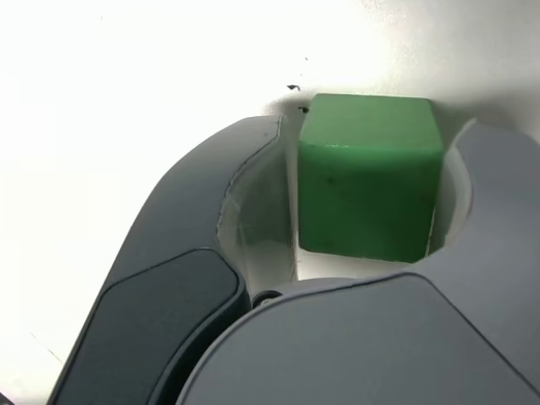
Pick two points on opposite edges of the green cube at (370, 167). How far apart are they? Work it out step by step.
Real span ≈ 5.3 cm
Edge pixels: (365, 257), (375, 96)
Span in the image = √((375 - 365)² + (257 - 96)²) = 161 px
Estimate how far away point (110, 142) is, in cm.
17.5
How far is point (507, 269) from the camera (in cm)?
6.0
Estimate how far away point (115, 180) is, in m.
0.18
